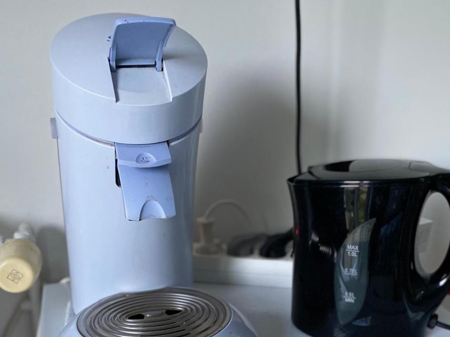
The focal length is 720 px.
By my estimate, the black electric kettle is 29.2 in from the camera.
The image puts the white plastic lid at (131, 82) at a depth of 26.6 in.
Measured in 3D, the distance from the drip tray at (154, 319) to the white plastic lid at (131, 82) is 8.8 in.
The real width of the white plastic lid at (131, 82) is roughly 5.7 in.
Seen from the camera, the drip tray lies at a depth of 26.7 in.
